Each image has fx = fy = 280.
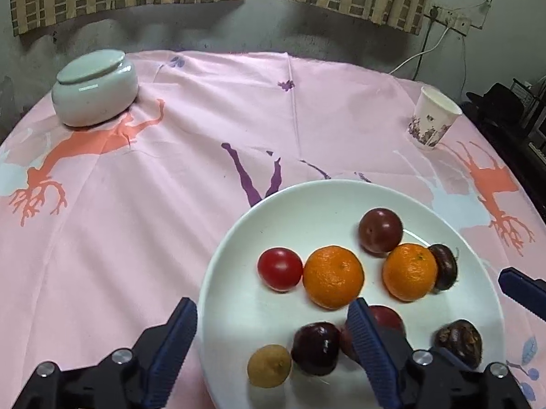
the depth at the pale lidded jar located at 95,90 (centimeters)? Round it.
29 cm
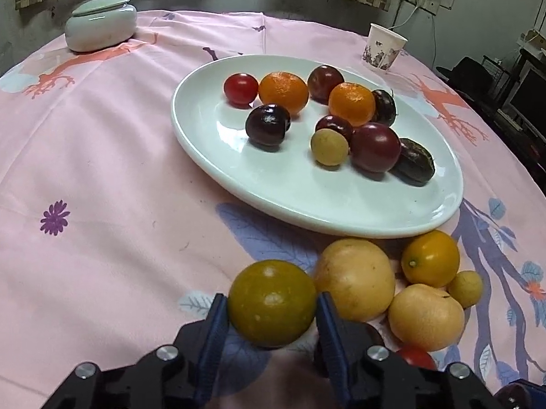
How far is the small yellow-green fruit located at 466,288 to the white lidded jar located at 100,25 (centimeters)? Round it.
57 cm
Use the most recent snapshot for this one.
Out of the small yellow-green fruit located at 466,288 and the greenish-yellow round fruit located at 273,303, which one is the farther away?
The small yellow-green fruit
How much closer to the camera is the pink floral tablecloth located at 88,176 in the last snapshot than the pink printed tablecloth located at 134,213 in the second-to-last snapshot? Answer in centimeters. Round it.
7 cm
